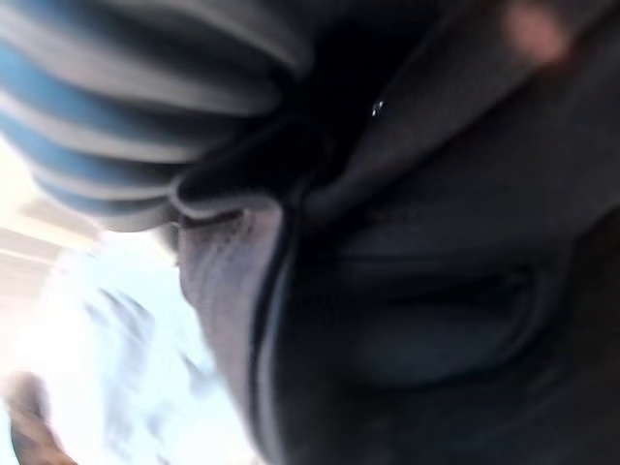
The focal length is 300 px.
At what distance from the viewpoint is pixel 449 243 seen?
6.0cm

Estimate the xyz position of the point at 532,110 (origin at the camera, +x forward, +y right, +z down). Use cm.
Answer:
(5.8, 4.5, -2.7)

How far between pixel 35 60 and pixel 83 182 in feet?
0.09

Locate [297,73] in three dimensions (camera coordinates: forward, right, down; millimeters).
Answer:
(61, 0, -36)

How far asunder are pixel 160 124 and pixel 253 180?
21 millimetres

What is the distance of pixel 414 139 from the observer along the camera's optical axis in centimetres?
6.0

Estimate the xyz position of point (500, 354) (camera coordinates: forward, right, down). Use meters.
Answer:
(0.059, 0.040, 0.021)

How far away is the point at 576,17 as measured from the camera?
0.171 ft

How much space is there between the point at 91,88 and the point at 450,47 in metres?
0.08

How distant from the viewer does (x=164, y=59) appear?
5.1 cm

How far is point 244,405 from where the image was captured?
6.0cm

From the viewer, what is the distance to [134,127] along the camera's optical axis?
2.44 inches

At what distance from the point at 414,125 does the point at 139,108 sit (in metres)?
0.06

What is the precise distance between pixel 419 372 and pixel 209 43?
2.81 inches

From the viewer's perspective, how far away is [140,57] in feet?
0.17

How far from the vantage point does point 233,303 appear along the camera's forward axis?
0.06m

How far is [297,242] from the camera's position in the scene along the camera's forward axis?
0.06 meters

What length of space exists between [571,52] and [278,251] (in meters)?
0.07
